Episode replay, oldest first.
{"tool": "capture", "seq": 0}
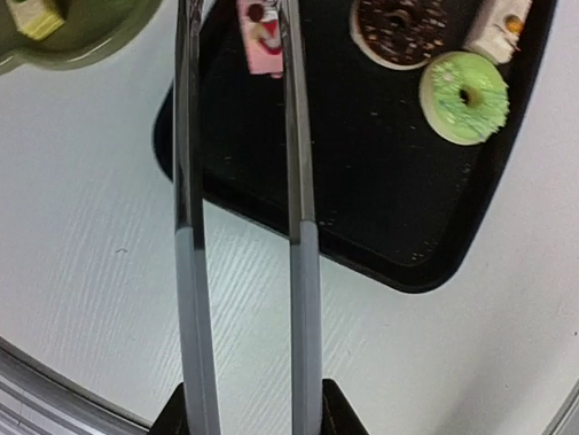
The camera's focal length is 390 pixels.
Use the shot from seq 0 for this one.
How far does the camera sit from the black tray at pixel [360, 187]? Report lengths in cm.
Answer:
About 28.4 centimeters from the camera.
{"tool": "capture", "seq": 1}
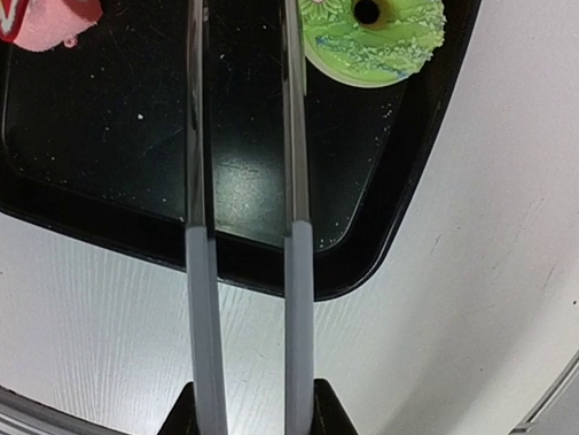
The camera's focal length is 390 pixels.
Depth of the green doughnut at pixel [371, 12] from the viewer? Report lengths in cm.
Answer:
The depth is 14.6 centimeters.
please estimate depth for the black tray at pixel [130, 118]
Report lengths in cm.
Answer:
About 18.6 centimeters.
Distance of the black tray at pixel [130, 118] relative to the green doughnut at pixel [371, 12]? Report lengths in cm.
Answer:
I get 12.7 centimeters.
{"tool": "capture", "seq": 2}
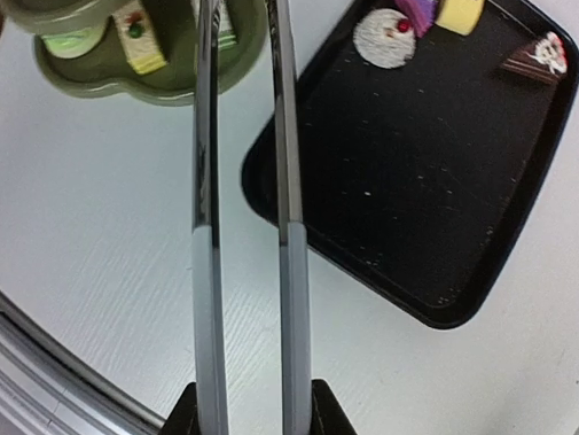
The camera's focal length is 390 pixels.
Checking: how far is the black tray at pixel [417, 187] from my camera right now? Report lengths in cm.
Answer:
33.9 centimeters from the camera.
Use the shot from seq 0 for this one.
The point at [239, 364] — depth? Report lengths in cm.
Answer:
Around 30.2 centimeters.
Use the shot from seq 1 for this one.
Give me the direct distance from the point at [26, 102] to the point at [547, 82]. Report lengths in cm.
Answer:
It comes to 29.4 centimeters.
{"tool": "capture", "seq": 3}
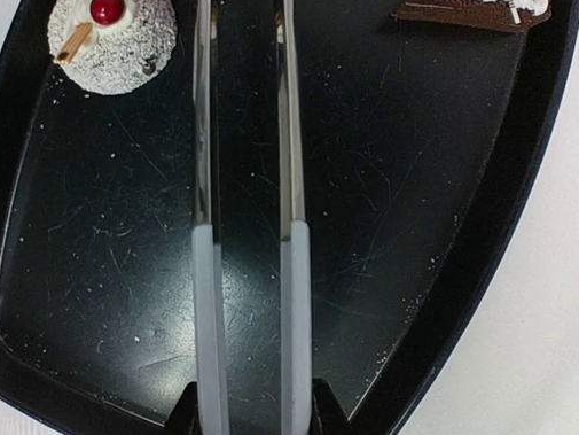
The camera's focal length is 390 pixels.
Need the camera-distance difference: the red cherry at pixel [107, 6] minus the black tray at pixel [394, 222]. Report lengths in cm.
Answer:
About -6.3 centimeters.
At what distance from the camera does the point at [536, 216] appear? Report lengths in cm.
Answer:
About 18.4 centimeters from the camera.
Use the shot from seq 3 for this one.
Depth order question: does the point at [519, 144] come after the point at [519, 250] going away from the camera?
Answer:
no
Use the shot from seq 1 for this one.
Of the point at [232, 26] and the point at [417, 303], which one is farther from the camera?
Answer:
That would be the point at [417, 303].
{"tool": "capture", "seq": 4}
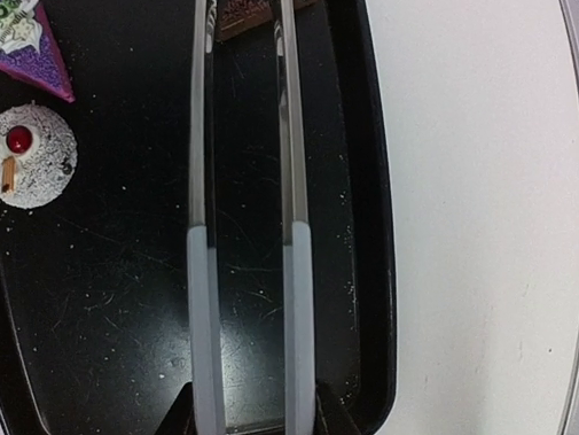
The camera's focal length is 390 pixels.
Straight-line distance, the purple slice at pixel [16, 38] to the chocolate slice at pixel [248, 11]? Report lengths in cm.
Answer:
roughly 12.2 centimeters
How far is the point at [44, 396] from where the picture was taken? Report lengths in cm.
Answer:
Depth: 19.3 centimeters.
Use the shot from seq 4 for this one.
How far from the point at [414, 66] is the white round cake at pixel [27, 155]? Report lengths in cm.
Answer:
I'd say 23.8 centimeters.
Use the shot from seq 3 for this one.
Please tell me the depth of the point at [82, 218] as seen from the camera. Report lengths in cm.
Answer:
About 16.9 centimeters.
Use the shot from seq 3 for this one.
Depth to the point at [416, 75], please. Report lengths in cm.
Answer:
Roughly 16.6 centimeters.
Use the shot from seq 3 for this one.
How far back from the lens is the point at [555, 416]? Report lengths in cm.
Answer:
Roughly 21.6 centimeters from the viewpoint.
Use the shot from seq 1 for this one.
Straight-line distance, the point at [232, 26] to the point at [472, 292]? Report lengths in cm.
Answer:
I'd say 21.3 centimeters.
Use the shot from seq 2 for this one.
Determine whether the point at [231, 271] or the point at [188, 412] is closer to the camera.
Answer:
The point at [188, 412] is the nearer one.
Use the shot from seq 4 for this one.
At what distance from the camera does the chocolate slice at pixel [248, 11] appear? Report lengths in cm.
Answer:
19.1 centimeters.
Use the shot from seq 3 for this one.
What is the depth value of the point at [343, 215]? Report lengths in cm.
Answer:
Around 17.6 centimeters.
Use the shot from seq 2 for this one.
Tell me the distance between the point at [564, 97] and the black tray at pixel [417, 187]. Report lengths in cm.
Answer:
That's roughly 19.7 centimeters.
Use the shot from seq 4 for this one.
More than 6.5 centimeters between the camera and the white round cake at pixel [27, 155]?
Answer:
yes
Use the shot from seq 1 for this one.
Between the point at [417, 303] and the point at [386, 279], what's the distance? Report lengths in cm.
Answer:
~3.1 centimeters
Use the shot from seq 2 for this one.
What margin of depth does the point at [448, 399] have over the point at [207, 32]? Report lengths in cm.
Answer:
Close to 23.9 centimeters.
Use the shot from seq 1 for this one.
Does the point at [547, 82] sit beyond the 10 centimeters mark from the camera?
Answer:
yes
